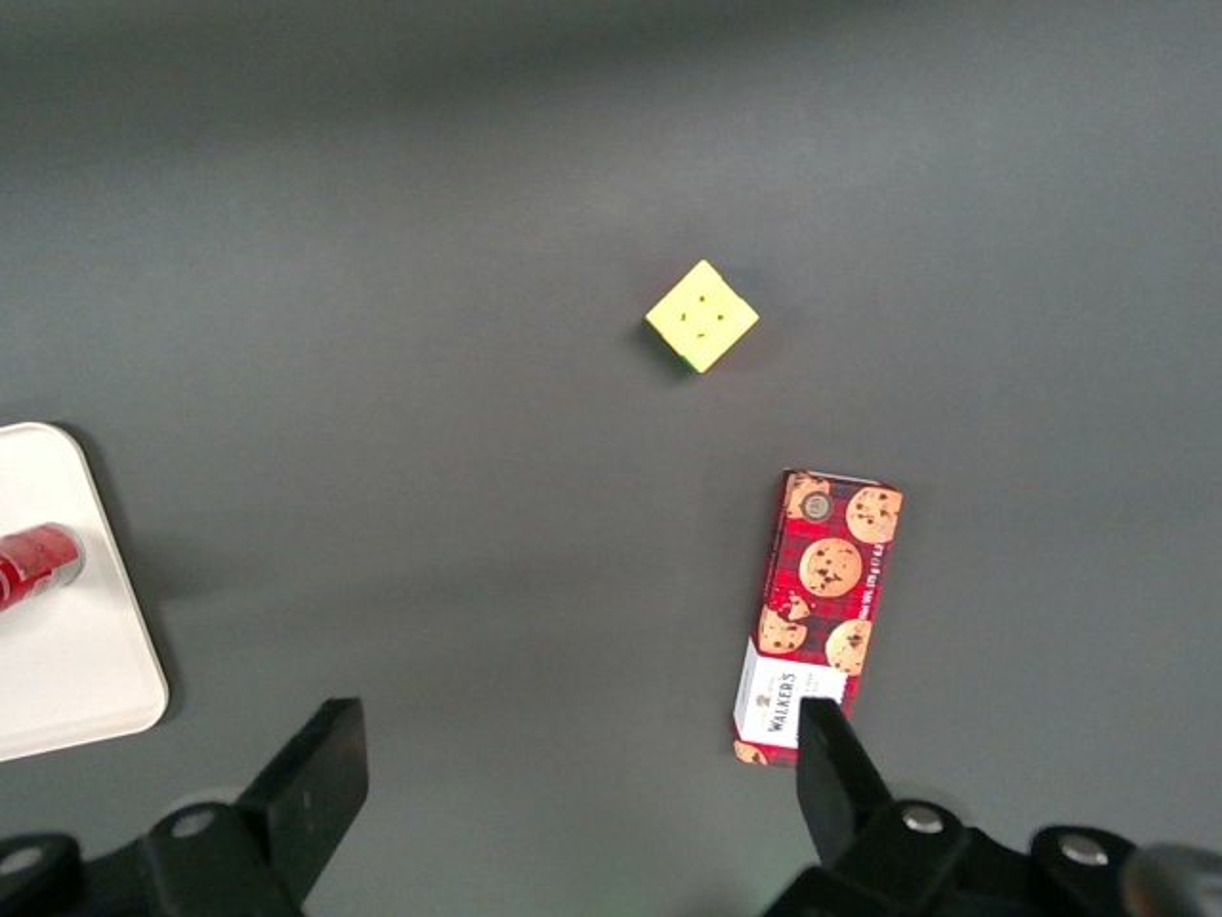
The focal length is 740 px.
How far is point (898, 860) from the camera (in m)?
0.087
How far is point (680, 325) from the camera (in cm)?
51.3
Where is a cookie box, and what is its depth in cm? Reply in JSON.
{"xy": [820, 616], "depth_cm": 57.0}
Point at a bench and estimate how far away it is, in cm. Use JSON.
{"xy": [480, 476], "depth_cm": 58.8}
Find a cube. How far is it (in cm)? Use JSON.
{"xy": [701, 318], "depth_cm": 51.3}
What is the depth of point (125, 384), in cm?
57.1
